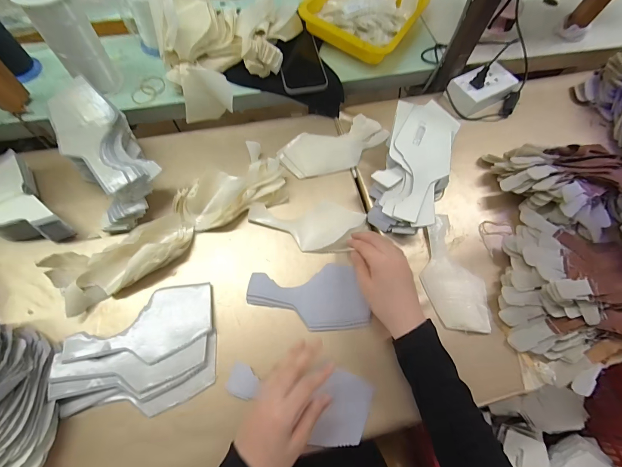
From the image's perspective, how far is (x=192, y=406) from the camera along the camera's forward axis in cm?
39.8

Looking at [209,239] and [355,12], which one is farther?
[355,12]

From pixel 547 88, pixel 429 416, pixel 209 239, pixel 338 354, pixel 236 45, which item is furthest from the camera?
pixel 547 88

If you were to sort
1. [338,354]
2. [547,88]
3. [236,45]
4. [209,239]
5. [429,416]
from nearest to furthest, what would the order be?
[429,416] < [338,354] < [209,239] < [236,45] < [547,88]

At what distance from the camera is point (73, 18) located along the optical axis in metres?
0.45

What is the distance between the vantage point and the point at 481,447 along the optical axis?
353mm

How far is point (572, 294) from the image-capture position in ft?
1.34

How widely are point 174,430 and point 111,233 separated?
0.29 m

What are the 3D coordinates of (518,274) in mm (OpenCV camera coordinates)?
(293, 58, 445)

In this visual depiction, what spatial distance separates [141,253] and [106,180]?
110 mm

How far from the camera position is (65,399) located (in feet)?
1.24

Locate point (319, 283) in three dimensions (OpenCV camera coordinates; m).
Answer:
(0.012, 0.074, 0.467)

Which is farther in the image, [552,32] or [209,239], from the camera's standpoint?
[552,32]

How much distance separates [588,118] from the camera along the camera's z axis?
63.4 centimetres

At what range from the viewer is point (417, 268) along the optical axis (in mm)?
480

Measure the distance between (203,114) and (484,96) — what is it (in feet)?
1.68

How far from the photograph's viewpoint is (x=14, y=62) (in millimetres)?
514

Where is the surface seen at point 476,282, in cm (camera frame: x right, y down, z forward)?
(24.7, 7.3, 47.1)

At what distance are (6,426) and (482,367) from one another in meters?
0.57

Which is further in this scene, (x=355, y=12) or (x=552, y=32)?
(x=552, y=32)

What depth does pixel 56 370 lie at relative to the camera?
379 millimetres

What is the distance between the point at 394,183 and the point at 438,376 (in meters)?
0.27

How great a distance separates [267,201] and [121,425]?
34.7cm
